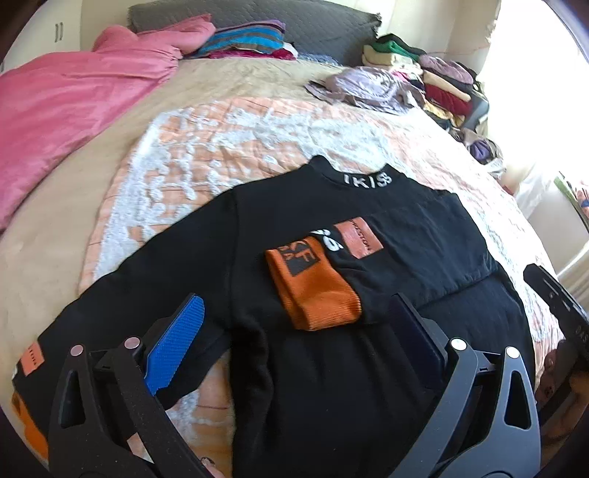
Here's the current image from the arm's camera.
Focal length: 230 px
- Depth of pixel column 463, row 317 from the viewer? (in centimetres) Round it. Leave out the unit.
= 19
- which one closer to camera, pixel column 474, row 333 or pixel column 244, row 124?
= pixel column 474, row 333
- which is nearer, pixel column 446, row 177 or pixel column 468, row 276
= pixel column 468, row 276
- Where along the depth axis is pixel column 187, row 91, counting from the camera? (in centimetres) Round it. Leave out the unit.
= 55
- So how far is pixel column 468, row 276 from pixel column 474, row 333? (in centimetres) Round it. Leave out the unit.
= 8
- I want to know how far pixel column 152, row 173 is from the camera. (in centimetres) Round it. Leave out the unit.
= 26
